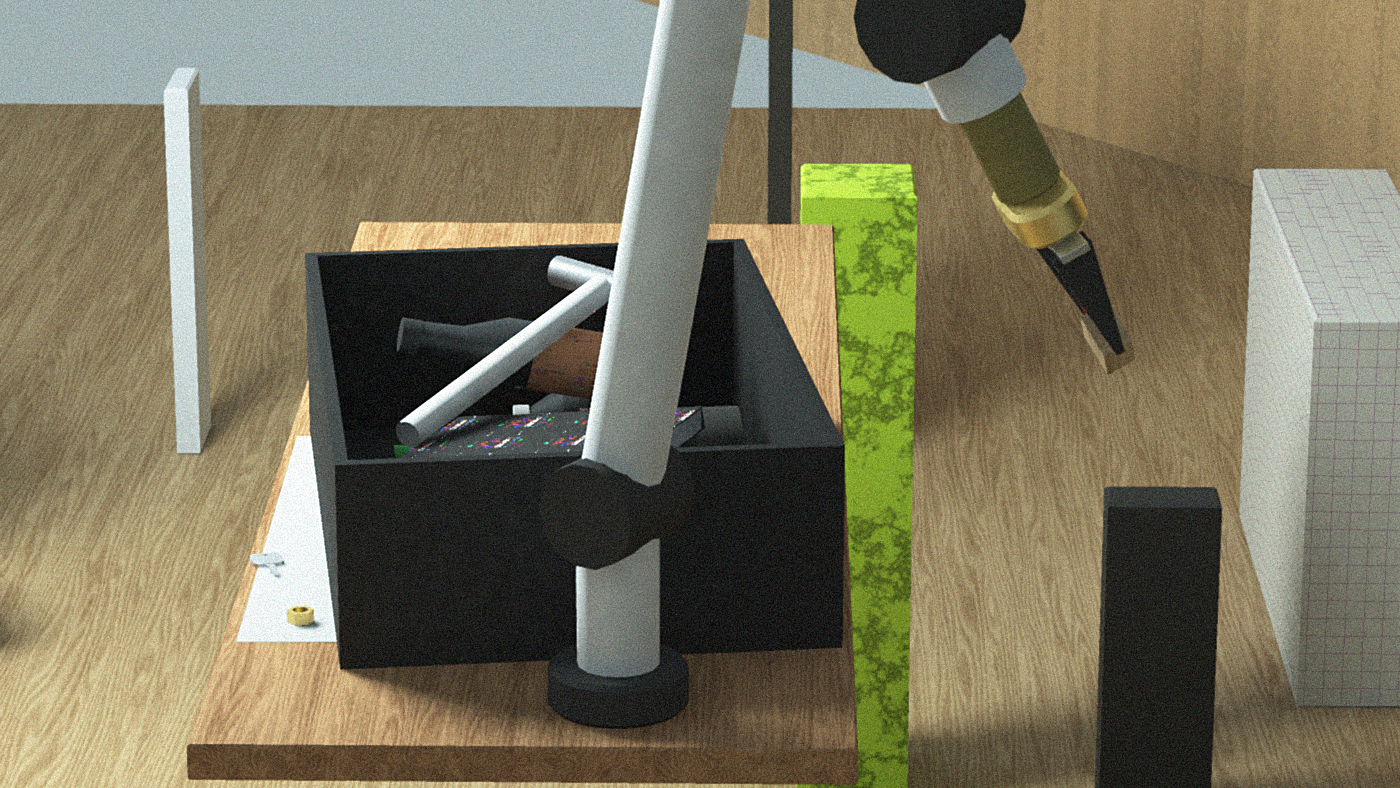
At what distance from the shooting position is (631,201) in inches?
127.57

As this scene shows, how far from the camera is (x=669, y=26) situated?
125.12 inches

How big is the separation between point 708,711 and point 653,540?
0.146m

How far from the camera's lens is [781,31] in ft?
19.557

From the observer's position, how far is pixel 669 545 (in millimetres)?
3476

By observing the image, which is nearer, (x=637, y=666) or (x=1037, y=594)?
(x=637, y=666)

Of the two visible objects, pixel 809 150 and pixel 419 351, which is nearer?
pixel 419 351

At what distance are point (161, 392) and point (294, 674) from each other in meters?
3.181

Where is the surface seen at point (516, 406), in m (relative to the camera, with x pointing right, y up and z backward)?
(-0.164, -0.011, -3.957)

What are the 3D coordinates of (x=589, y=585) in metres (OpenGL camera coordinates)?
(-0.084, -0.145, -3.350)

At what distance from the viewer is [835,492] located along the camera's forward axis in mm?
3480

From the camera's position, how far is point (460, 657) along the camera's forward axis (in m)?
3.483

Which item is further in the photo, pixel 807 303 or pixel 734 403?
pixel 807 303

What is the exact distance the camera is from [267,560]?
3.701 meters

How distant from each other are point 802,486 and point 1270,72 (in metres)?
4.304

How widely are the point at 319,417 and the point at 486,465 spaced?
349 mm

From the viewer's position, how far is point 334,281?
398.9 cm

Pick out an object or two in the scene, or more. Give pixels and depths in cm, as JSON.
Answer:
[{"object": "nut", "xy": [300, 615], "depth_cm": 356.2}, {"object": "key", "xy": [268, 561], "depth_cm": 369.9}]
